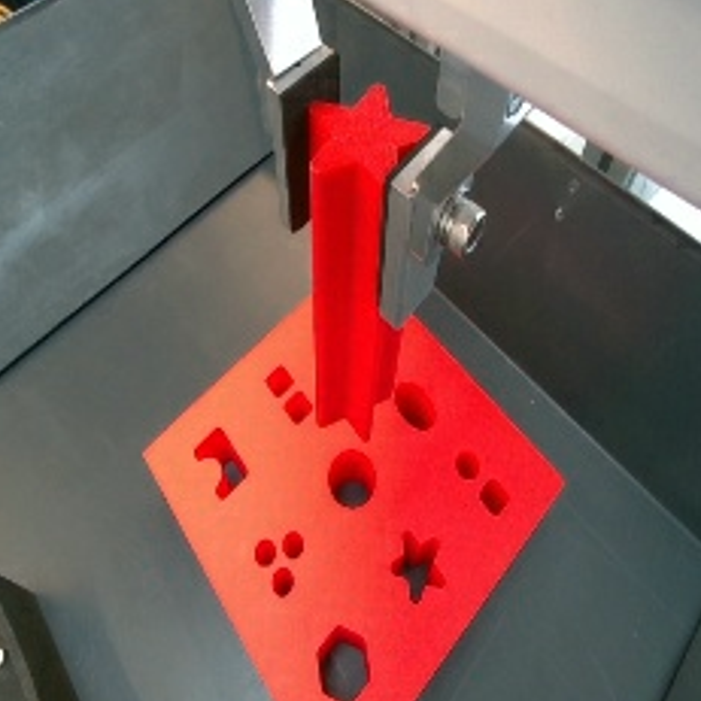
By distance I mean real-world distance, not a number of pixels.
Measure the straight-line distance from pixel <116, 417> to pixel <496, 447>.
Just about 13.1 in.

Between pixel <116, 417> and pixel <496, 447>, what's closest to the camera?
Pixel <496, 447> is closer.

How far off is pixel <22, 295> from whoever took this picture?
Estimated at 17.4 in.

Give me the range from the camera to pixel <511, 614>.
The depth is 14.4 in.

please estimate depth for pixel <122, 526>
Looks like 15.3 in.

